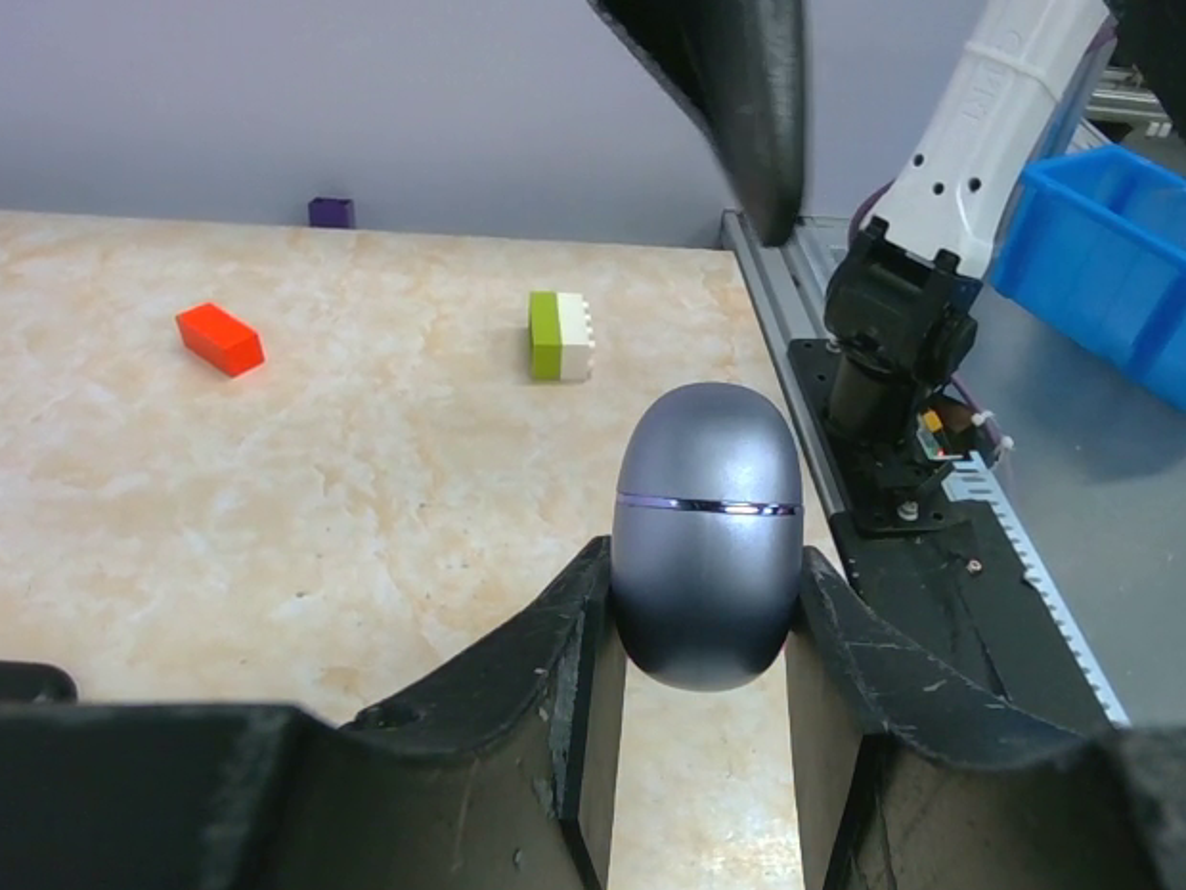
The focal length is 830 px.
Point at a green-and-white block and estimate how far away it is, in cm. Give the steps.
Pixel: (561, 324)
Edges: (530, 335), (592, 335)
Size in the image = 592 − 530 = 62 px
Actual size ≈ 4.2 cm
Distance from the camera = focal length × actual size ÷ size in the image = 830 × 4.2 ÷ 62 = 56.2 cm
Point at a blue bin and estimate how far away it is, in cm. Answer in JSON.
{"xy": [1131, 263], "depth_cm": 65.1}
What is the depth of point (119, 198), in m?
0.705
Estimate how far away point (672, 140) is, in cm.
75.2
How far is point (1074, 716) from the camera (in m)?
0.444
